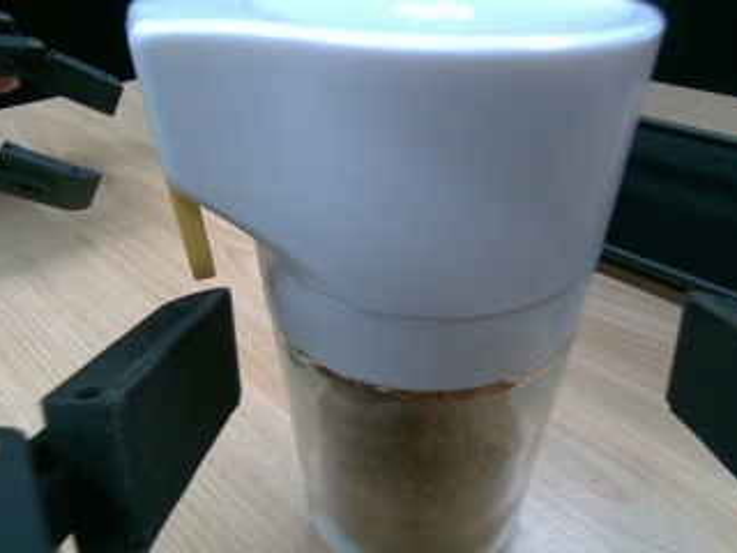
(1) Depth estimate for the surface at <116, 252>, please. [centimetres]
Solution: approximately 25 centimetres
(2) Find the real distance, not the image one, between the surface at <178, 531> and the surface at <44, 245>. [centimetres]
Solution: approximately 18 centimetres
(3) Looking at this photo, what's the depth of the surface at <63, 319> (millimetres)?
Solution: approximately 213 millimetres
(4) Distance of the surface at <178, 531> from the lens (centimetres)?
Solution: approximately 14 centimetres
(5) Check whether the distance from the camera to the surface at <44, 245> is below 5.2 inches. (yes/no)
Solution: no
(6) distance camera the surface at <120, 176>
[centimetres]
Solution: approximately 32 centimetres
